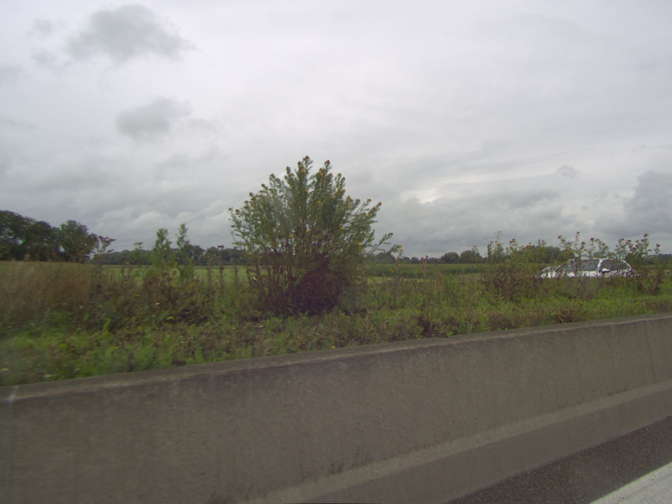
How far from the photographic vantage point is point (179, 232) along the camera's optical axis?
3874mm

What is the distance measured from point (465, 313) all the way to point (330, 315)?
1.58m

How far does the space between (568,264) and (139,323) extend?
653 cm

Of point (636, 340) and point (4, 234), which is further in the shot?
point (636, 340)

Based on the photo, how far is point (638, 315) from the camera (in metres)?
4.16

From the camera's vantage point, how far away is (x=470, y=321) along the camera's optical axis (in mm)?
3544

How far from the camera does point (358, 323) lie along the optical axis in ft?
11.8

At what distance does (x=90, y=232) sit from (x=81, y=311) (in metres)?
0.65

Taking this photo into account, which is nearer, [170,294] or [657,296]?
[170,294]

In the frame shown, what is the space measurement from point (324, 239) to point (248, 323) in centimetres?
130

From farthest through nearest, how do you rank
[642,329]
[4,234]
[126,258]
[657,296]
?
[657,296] → [642,329] → [126,258] → [4,234]

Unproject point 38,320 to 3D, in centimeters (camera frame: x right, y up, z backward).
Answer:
(-229, -50, -317)

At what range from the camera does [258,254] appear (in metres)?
4.15

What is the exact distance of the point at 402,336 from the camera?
3311mm

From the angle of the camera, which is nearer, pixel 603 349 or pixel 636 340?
pixel 603 349

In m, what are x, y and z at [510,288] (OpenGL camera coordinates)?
(2.60, -0.52, -6.15)

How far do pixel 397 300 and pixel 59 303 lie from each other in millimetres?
3230

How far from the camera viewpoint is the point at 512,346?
3129 millimetres

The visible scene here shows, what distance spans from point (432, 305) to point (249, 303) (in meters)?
1.97

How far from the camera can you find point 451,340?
2.76 metres

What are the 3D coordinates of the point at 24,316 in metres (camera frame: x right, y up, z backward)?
(-2.36, -0.47, -3.12)

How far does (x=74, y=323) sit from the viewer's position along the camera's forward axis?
10.5 ft

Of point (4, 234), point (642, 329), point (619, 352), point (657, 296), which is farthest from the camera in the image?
point (657, 296)
